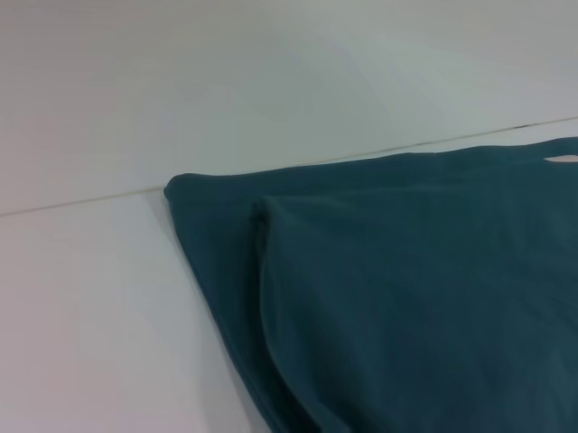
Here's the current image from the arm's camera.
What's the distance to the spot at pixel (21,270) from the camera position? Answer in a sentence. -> The spot at pixel (21,270) is at a depth of 27.7 cm.
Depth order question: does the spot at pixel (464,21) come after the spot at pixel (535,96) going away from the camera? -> yes
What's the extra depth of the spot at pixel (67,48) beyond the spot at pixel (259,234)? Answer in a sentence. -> Compared with the spot at pixel (259,234), the spot at pixel (67,48) is farther from the lens by 15.0 cm.
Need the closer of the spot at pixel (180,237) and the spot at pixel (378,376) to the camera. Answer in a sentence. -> Between the spot at pixel (378,376) and the spot at pixel (180,237), the nearer to the camera turns out to be the spot at pixel (378,376).
